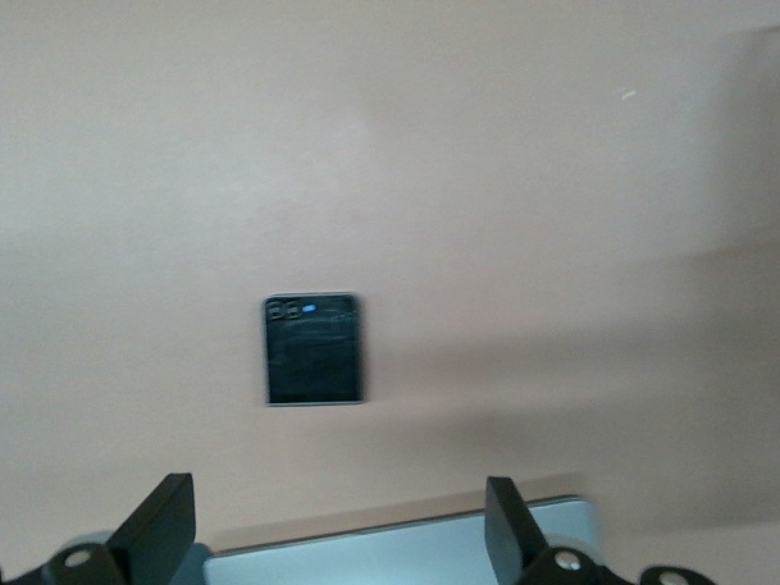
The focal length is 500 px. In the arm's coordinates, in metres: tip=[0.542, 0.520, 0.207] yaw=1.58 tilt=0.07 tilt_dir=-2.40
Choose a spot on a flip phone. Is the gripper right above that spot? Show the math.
Flip phone: at (313, 350)
Spot straight below the gripper: (374, 371)
Offset right in the image ≈ -0.045 m
Offset up in the image ≈ 0.017 m
Image right, in the arm's axes = (cos(yaw), sin(yaw)) = (cos(1.58), sin(1.58)) = (-0.009, 1.000)
Image up, in the arm's axes = (-sin(yaw), cos(yaw)) = (-1.000, -0.009)
Move = offset right × image right + offset up × image up = -0.045 × (-0.009, 1.000) + 0.017 × (-1.000, -0.009) = (-0.017, -0.045) m
Goal = tip + move = (0.542, 0.520) + (-0.017, -0.045) = (0.525, 0.475) m
Distance to move = √((-0.017)² + (-0.045)²) = 0.048 m
Lined up (within 0.02 m)? 0.048 ≥ 0.02, so no
